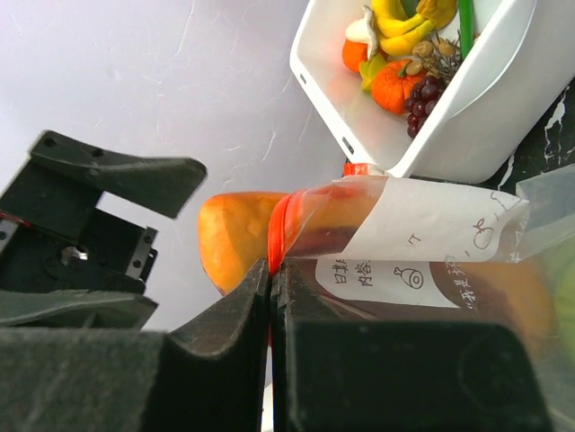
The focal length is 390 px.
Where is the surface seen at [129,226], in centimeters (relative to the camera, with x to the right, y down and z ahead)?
(-11.5, 0.8, 28.6)

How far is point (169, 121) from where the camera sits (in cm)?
64.6

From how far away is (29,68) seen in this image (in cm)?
55.9

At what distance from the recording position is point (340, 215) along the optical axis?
6.47 inches

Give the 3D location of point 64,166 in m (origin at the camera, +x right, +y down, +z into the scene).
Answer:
(-0.144, -0.032, 0.253)

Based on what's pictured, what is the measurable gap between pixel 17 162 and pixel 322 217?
1.944ft

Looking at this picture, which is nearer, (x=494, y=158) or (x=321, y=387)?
(x=321, y=387)

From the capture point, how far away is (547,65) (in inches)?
13.36

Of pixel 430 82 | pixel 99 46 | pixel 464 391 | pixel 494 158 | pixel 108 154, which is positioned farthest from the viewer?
pixel 99 46

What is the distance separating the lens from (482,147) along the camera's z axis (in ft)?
1.27

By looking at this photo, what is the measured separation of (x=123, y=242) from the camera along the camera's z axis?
27.6cm

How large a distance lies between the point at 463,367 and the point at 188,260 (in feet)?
2.34

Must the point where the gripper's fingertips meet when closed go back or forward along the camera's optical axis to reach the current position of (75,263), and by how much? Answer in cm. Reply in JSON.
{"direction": "forward", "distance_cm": 9.6}

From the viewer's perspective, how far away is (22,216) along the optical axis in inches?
9.26

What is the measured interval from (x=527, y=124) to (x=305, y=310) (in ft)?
1.32

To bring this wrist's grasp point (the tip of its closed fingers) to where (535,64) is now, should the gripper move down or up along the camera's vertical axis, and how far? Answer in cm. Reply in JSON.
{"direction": "up", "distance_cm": 15.0}

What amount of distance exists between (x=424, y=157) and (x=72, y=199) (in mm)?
297

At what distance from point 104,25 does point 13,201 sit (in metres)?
0.45

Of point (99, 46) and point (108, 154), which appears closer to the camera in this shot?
point (108, 154)

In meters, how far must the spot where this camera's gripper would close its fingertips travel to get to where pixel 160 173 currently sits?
0.12

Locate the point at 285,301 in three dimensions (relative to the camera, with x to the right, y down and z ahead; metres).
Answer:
(0.000, 0.022, 0.100)

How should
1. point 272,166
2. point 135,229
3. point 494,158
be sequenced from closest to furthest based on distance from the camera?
point 135,229
point 494,158
point 272,166

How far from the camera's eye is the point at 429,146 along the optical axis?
349 mm

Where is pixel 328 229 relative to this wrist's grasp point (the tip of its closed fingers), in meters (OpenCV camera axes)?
(0.022, -0.013, 0.013)

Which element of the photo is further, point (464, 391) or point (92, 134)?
point (92, 134)

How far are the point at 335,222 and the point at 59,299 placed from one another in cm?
13.7

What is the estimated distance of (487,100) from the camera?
1.117ft
